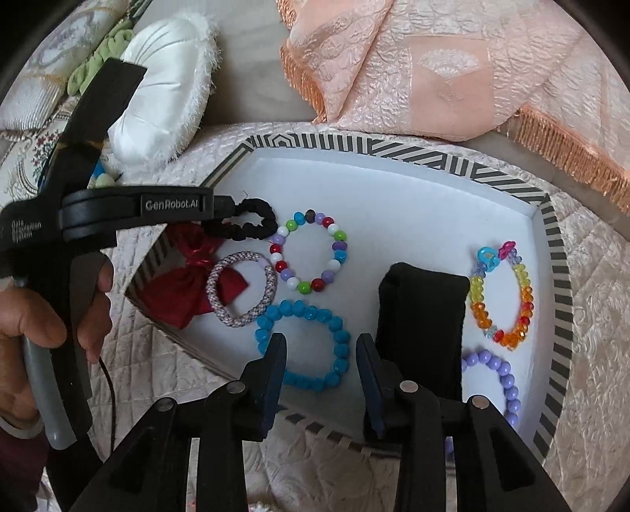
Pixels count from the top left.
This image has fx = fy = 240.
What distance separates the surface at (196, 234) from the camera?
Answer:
19.6 cm
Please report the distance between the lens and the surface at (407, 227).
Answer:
18.5 cm
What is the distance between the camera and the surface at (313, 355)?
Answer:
15.1 cm
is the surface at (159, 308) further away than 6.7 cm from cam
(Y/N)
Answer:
Y
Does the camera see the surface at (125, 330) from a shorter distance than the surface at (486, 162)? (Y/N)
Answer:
Y
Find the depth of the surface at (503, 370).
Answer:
11.3 cm
